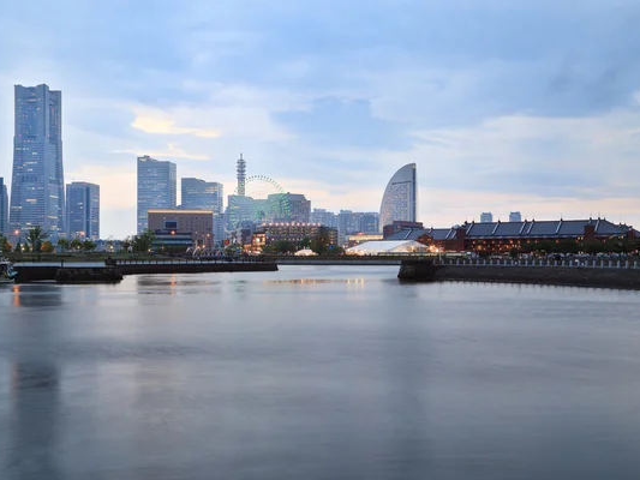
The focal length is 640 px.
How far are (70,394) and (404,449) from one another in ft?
40.7

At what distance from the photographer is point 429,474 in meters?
14.5

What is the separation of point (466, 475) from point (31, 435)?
11489mm

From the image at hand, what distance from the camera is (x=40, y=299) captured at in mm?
62724

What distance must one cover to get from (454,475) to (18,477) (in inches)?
384

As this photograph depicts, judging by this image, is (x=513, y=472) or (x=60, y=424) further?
(x=60, y=424)

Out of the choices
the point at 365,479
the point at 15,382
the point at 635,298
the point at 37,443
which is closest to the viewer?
the point at 365,479

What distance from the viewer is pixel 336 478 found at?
14.1 m

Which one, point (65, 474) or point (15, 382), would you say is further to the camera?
point (15, 382)

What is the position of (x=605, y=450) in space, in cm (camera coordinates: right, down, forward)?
(720, 531, 1614)

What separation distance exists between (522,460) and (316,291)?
208ft

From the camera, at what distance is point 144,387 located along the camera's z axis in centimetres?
2350

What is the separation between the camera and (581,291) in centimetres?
7276

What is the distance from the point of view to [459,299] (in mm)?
64470

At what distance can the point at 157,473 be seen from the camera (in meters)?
14.4

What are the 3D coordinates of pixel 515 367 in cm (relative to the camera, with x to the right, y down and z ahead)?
(836, 547, 2737)

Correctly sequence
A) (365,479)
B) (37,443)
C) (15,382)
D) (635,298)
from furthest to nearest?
(635,298) > (15,382) > (37,443) > (365,479)

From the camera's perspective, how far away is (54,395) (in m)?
22.0

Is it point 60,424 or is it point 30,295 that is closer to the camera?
point 60,424

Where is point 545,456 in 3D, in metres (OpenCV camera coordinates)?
(5.51, 5.29, 15.62)

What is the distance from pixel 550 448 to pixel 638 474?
2.19 m

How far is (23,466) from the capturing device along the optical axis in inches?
588

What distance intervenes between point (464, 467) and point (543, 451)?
2.40 metres
